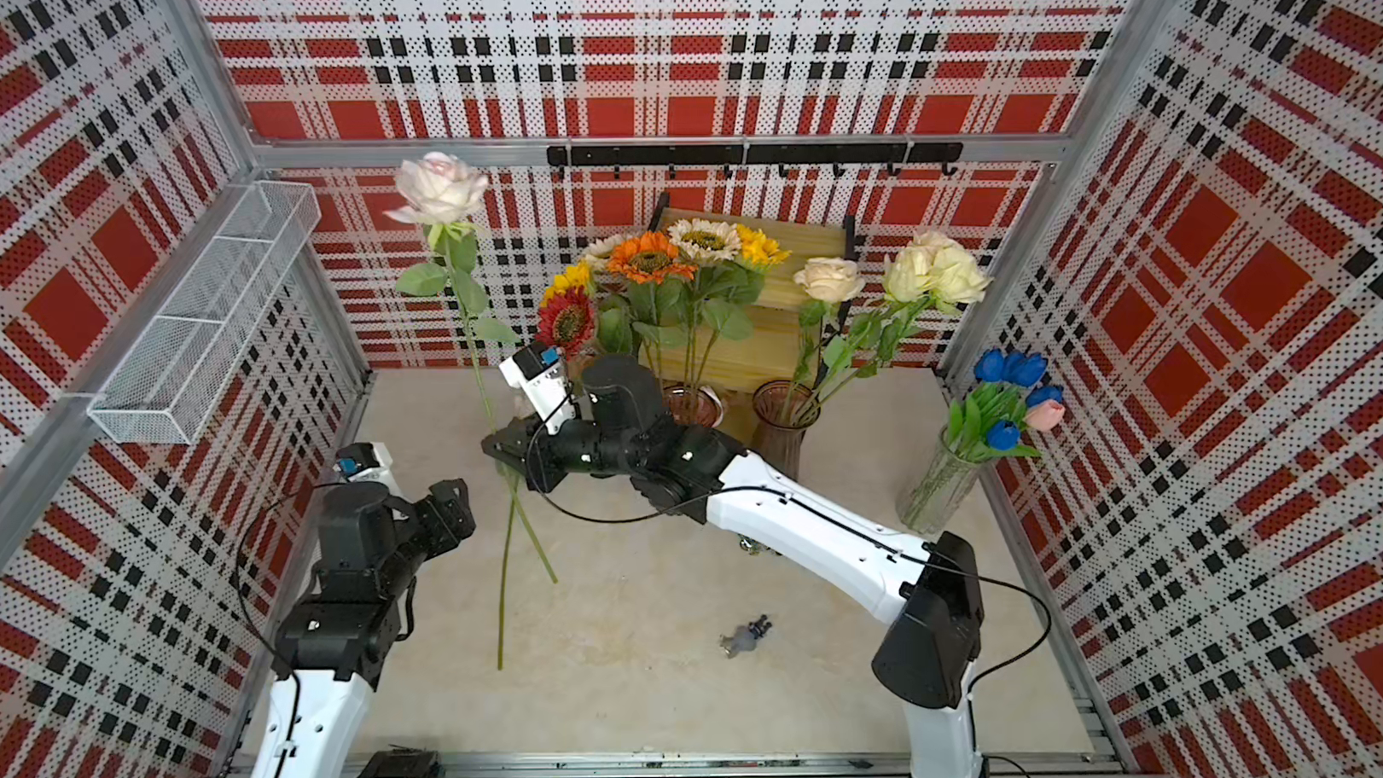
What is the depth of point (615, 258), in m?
0.77
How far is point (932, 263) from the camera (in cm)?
74.0
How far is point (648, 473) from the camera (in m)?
0.58
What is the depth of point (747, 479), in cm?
54.9
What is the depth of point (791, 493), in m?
0.54
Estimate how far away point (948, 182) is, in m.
0.98
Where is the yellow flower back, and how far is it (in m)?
(578, 273), 0.754 m
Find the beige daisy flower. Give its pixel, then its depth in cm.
(711, 246), 74.9 cm
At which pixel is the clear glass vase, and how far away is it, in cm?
(952, 480), 90.3 cm
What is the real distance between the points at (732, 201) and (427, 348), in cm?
66.3
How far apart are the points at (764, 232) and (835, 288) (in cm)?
11.9
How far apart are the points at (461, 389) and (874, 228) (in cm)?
74.2
